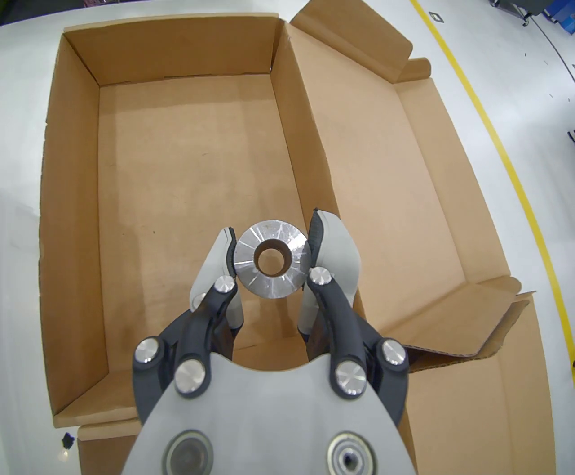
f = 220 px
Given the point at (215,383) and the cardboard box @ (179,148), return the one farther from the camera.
cardboard box @ (179,148)
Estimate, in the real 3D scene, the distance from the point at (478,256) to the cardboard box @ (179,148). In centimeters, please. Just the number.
39.3
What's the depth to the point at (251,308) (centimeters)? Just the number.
20.7
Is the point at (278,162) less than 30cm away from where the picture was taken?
yes
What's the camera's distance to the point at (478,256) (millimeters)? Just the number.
267
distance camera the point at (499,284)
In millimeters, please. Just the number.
245
